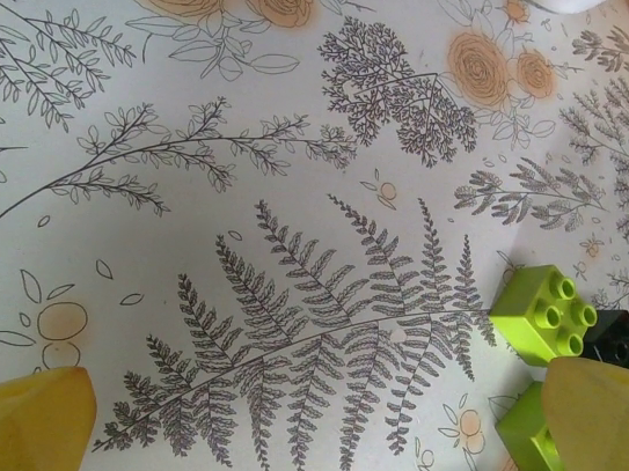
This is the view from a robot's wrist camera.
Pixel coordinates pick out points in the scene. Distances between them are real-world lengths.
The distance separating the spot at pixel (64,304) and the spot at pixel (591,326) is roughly 217 mm.
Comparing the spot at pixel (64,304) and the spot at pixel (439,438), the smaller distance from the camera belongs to the spot at pixel (64,304).
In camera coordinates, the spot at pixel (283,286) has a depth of 161 mm.
